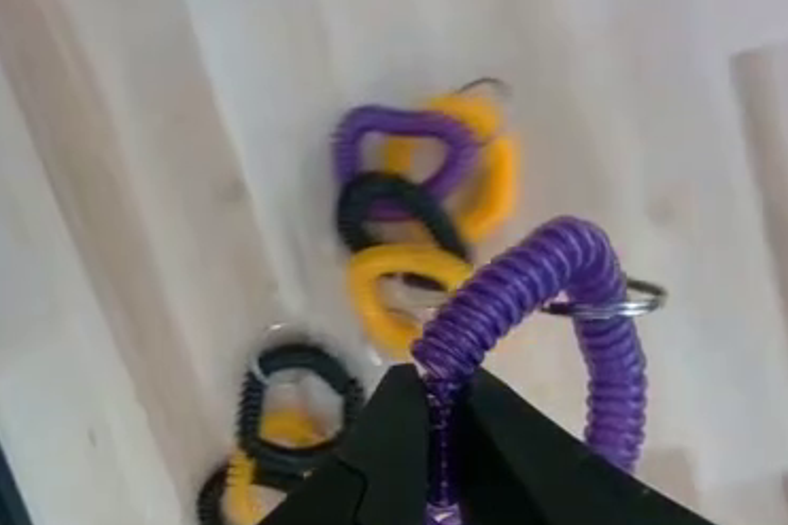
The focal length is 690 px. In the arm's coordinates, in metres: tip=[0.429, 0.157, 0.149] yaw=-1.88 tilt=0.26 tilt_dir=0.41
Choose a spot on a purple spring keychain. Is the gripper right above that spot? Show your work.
Purple spring keychain: pixel (561, 260)
Where the gripper would land: (486, 269)
Gap right in the picture ≈ 0.016 m
Gap up in the picture ≈ 0.022 m
Picture right, in the arm's axes = (cos(yaw), sin(yaw)) = (cos(-1.88), sin(-1.88)) = (-0.304, -0.953)
Picture up, in the arm's axes = (-sin(yaw), cos(yaw)) = (0.953, -0.304)
Move = gap right · picture right + gap up · picture up = 0.016 · (-0.304, -0.953) + 0.022 · (0.953, -0.304) = (0.016, -0.022) m
New position = tip + move = (0.429, 0.157) + (0.016, -0.022) = (0.445, 0.135) m
Distance to move = √(0.016² + (-0.022)²) = 0.027 m
Lined up (within 0.02 m)? 0.027 ≥ 0.02, so no
